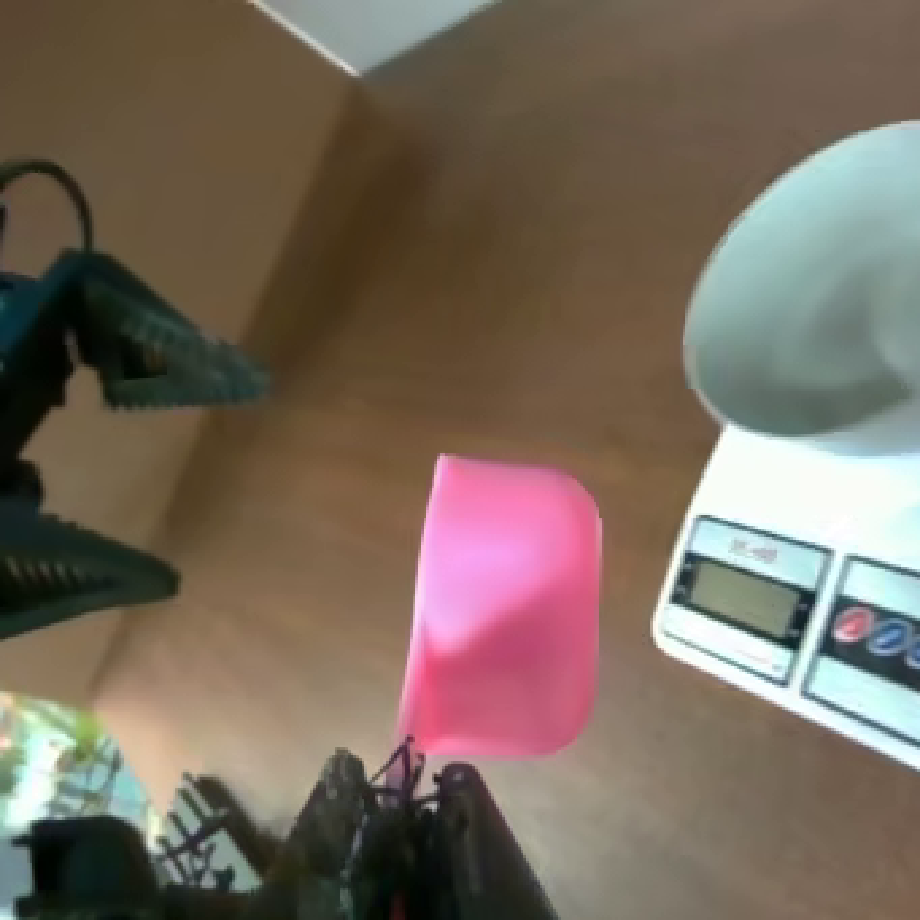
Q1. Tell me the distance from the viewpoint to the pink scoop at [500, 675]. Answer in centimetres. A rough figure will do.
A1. 10 cm

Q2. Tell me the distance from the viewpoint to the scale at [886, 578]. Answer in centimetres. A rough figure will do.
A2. 31 cm

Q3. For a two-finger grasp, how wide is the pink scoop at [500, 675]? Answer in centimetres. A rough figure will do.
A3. 2 cm

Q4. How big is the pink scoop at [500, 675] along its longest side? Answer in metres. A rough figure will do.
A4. 0.04 m

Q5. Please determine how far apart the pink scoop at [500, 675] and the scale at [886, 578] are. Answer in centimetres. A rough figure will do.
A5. 26 cm

